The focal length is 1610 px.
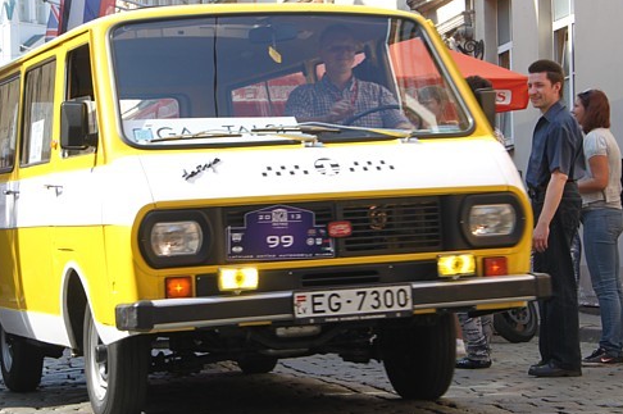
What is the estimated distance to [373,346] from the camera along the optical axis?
835 cm

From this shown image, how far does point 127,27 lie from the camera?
321 inches

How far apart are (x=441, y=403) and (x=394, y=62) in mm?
1795

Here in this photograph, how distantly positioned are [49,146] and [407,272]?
243 centimetres

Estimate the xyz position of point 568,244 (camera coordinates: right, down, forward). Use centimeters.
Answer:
(157, 23, 983)

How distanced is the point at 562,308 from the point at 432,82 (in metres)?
2.08

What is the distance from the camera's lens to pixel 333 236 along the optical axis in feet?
24.4

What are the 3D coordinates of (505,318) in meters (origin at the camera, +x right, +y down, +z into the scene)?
(1.59, 0.91, 13.23)

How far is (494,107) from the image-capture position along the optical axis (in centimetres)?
843

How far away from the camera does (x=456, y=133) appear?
26.5 ft

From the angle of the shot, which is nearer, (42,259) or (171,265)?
(171,265)

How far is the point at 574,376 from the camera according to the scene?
975cm

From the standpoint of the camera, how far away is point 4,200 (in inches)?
390

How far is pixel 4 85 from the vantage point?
10.4m

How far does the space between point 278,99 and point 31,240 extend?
1.98 m

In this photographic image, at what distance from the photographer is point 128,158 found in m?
7.52

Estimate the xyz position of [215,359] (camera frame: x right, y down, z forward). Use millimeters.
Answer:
(-471, 752, 7957)

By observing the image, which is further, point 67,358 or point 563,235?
point 67,358

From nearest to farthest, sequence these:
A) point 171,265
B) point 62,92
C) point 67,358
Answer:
1. point 171,265
2. point 62,92
3. point 67,358

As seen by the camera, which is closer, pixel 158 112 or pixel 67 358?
pixel 158 112

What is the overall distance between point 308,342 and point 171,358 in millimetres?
902

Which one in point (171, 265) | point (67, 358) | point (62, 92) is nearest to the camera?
point (171, 265)

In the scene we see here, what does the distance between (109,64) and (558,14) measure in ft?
43.1
